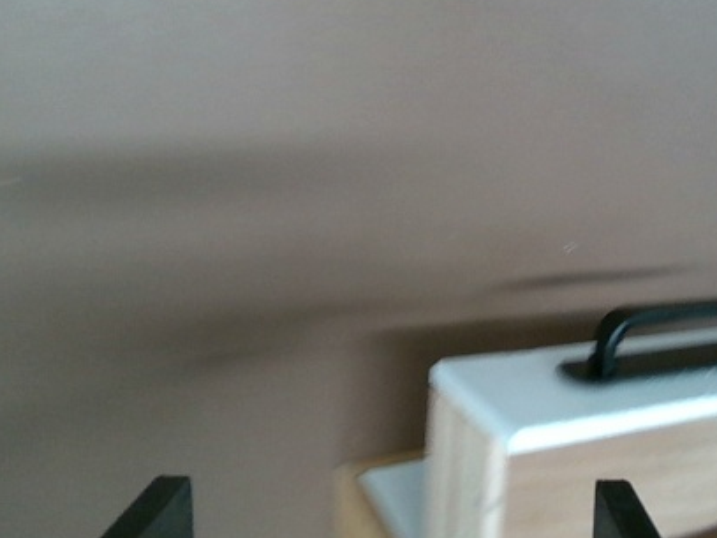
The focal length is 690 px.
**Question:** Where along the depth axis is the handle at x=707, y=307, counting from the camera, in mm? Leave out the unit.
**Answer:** 374

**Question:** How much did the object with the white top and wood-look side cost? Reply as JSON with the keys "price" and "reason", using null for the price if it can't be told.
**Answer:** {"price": null, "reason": "The photo doesn't show what it cost."}

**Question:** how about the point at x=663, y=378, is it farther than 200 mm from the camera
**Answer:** Yes

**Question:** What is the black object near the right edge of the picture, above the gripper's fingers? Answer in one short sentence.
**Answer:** It is a black handle.

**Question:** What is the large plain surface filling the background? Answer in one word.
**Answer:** Wall

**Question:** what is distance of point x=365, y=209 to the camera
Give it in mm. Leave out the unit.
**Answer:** 439

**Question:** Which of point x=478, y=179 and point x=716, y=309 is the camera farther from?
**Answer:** point x=478, y=179

